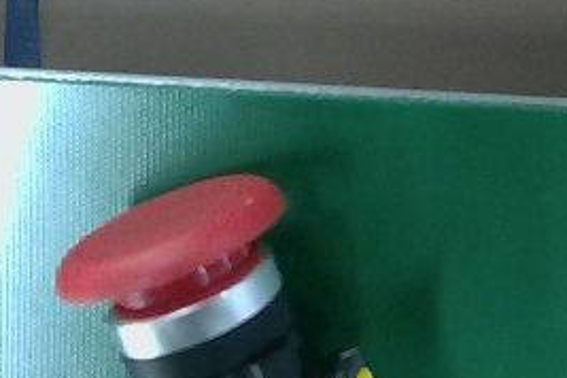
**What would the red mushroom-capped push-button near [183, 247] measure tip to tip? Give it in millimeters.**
40 mm.

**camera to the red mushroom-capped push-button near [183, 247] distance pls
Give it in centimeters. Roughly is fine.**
16 cm from the camera.

